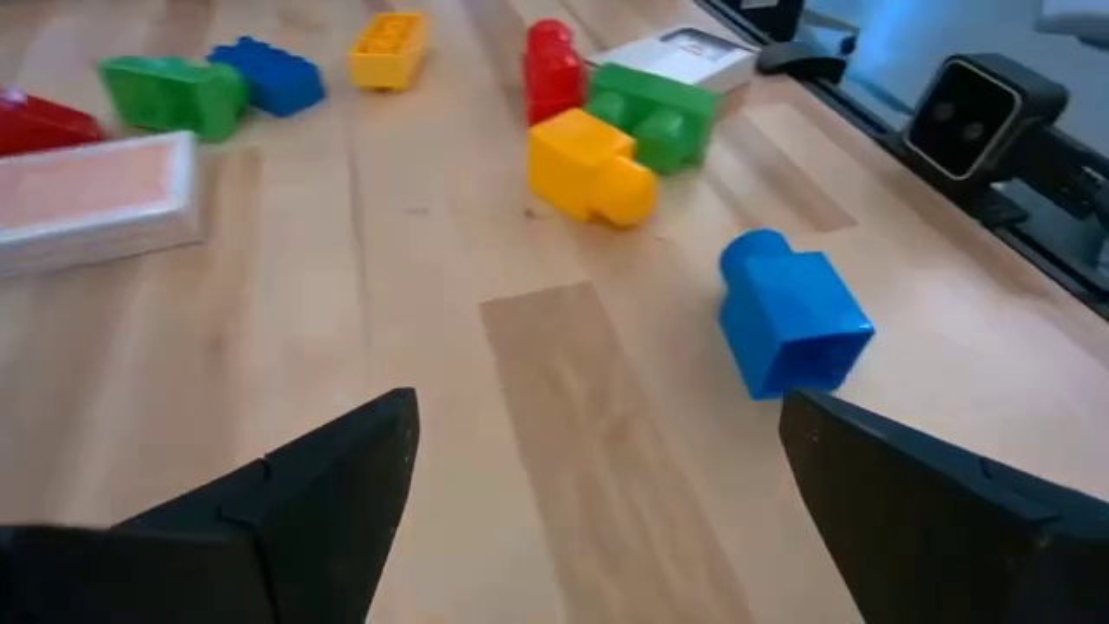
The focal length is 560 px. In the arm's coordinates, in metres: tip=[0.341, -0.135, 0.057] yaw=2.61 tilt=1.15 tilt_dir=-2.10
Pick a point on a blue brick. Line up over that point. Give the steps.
Blue brick: at (792, 319)
Going straight down, the gripper lands at: (597, 556)
Offset right in the picture ≈ 0.062 m
Offset up in the picture ≈ 0.058 m
Picture right, in the arm's axes = (cos(yaw), sin(yaw)) = (cos(2.61), sin(2.61)) = (-0.862, 0.507)
Picture up, in the arm's axes = (-sin(yaw), cos(yaw)) = (-0.507, -0.862)
Move = offset right · picture right + offset up · picture up = 0.062 · (-0.862, 0.507) + 0.058 · (-0.507, -0.862) = (-0.083, -0.019) m
Goal = tip + move = (0.341, -0.135) + (-0.083, -0.019) = (0.258, -0.154) m
Length of the move = √((-0.083)² + (-0.019)²) = 0.085 m
Lined up to begin with (within 0.02 m)? 0.085 ≥ 0.02, so no
